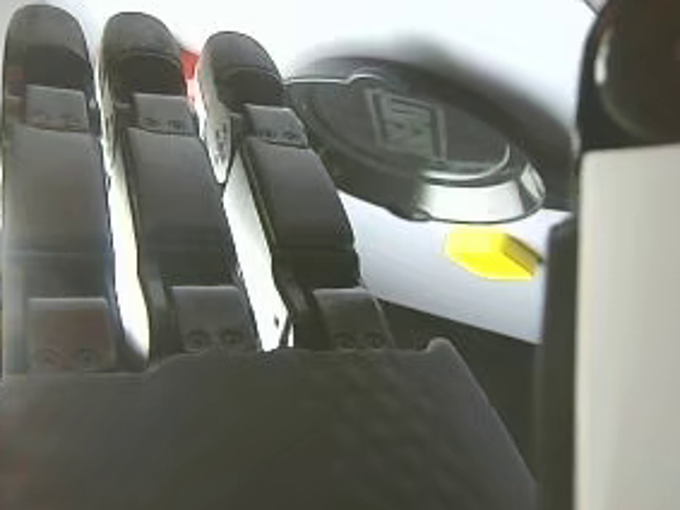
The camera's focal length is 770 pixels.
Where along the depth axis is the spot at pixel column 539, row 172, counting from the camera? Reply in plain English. Looking through the camera, the spot at pixel column 539, row 172 is about 38.9 centimetres away.
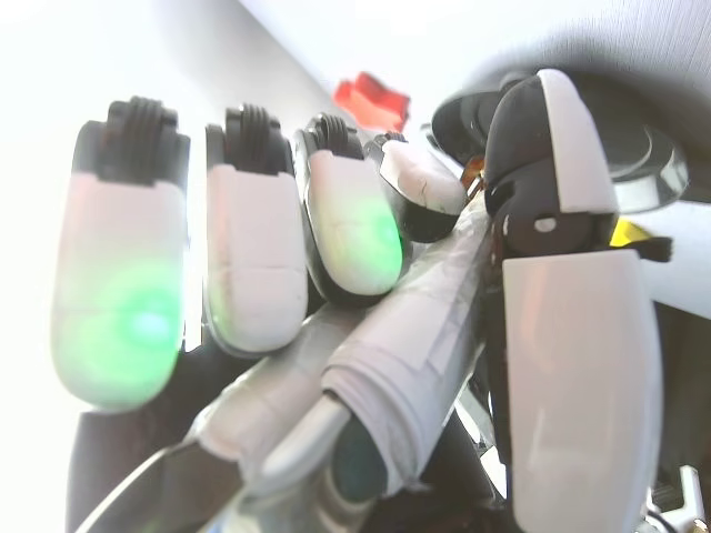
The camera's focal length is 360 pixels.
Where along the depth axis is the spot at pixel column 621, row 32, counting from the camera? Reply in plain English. Looking through the camera, the spot at pixel column 621, row 32 is about 13.0 centimetres away.
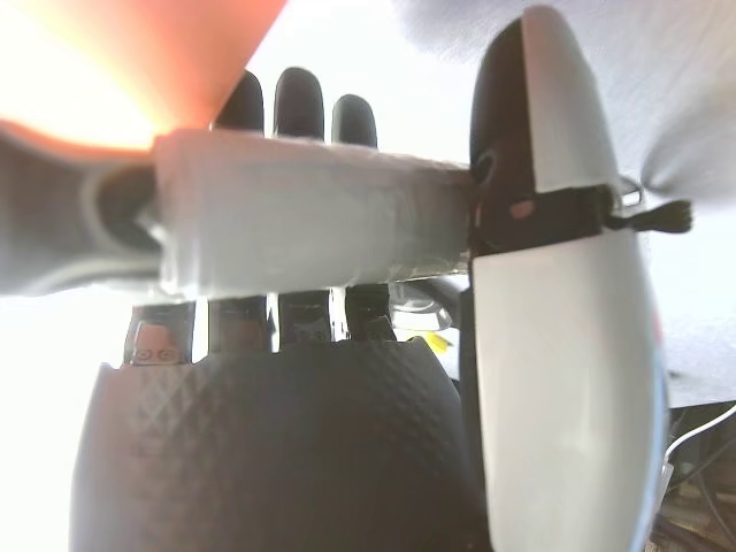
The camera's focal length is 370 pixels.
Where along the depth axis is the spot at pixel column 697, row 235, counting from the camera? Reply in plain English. Looking through the camera, the spot at pixel column 697, row 235 is about 18.4 centimetres away.
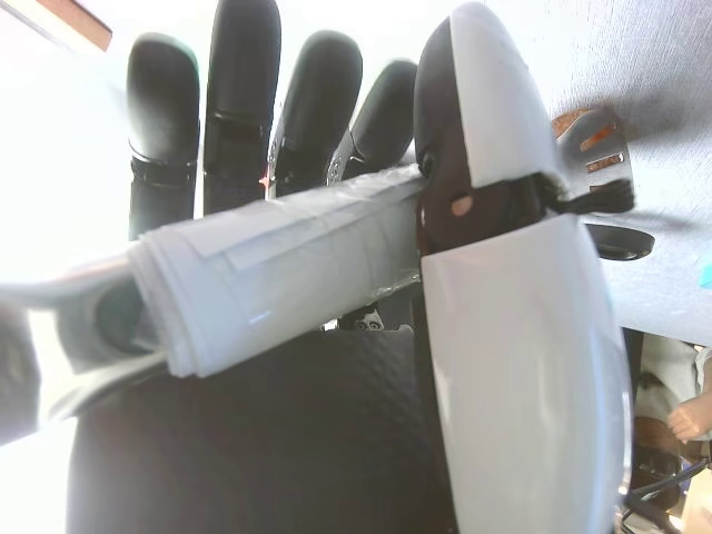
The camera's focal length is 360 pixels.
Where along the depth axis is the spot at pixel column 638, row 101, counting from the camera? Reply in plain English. Looking through the camera, the spot at pixel column 638, row 101 is about 14.3 centimetres away.
